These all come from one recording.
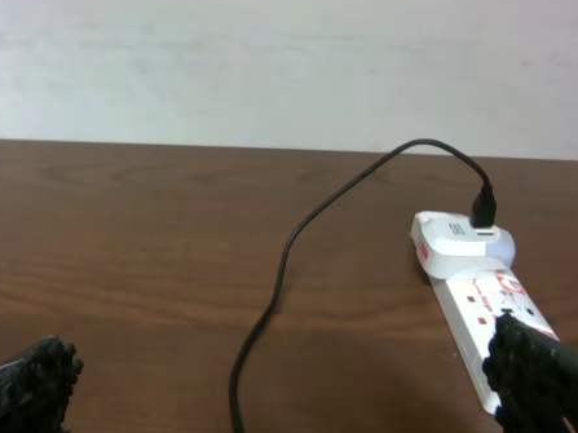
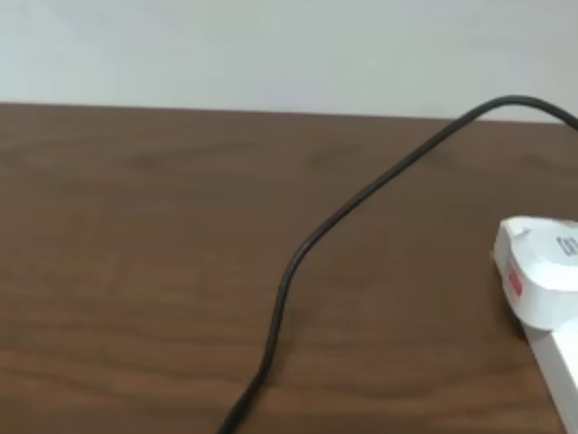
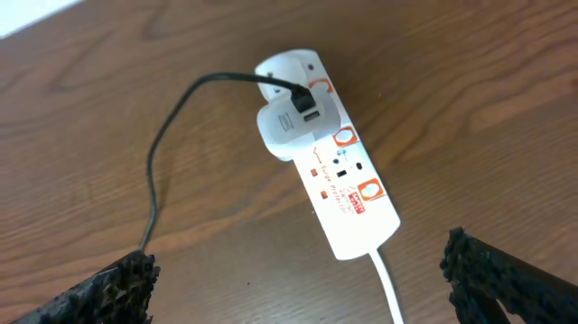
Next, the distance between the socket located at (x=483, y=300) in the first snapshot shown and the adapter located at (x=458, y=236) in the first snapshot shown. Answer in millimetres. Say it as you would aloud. fifty-two millimetres
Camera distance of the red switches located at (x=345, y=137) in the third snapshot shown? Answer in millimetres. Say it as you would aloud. two hundred seventy-five millimetres
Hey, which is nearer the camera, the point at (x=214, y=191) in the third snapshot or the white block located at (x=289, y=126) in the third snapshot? the white block located at (x=289, y=126) in the third snapshot
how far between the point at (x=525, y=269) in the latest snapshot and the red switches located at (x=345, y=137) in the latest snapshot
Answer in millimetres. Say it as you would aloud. two hundred sixteen millimetres
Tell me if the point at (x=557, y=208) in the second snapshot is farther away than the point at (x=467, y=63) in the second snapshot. no
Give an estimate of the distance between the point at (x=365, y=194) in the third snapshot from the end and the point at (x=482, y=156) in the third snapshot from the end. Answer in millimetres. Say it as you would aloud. two hundred thirty-three millimetres
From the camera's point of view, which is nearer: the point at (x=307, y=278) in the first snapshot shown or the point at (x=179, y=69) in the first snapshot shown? the point at (x=307, y=278) in the first snapshot shown
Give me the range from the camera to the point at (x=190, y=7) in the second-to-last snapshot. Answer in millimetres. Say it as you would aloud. five hundred eighty-three millimetres
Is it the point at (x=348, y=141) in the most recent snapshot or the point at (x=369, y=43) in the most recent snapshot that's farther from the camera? the point at (x=369, y=43) in the most recent snapshot
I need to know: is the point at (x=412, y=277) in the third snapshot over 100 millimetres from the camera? yes
